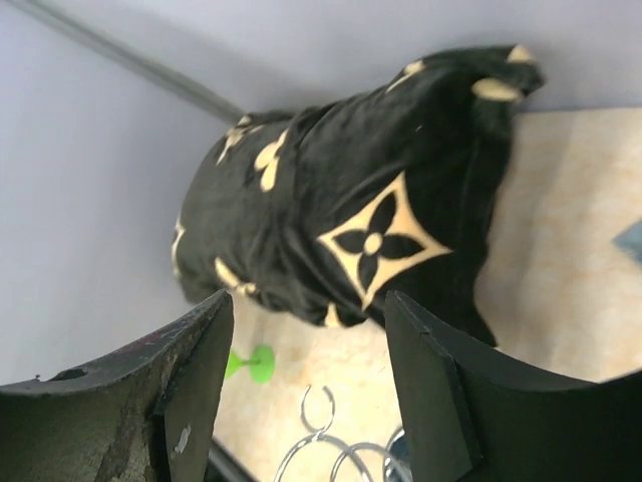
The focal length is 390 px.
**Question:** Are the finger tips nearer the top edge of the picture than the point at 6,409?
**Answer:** yes

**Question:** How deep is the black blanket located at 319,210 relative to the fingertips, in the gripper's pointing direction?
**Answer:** roughly 26.2 cm

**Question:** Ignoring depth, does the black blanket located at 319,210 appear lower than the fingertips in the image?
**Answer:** no

